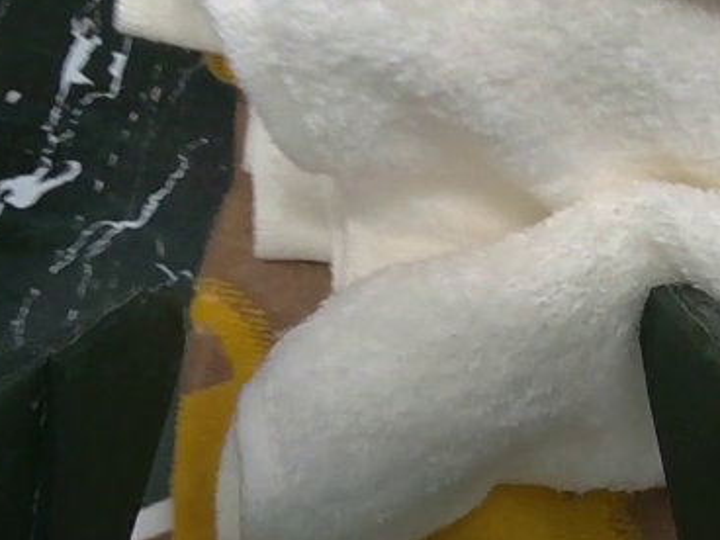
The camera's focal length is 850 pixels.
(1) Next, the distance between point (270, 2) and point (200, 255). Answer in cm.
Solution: approximately 10.5 cm
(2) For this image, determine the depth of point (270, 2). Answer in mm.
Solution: approximately 116 mm
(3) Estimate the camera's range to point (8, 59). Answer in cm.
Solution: approximately 24.6 cm
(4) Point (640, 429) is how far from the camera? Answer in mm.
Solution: approximately 144 mm
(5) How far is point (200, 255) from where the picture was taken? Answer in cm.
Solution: approximately 21.3 cm
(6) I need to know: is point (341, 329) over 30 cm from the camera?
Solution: no
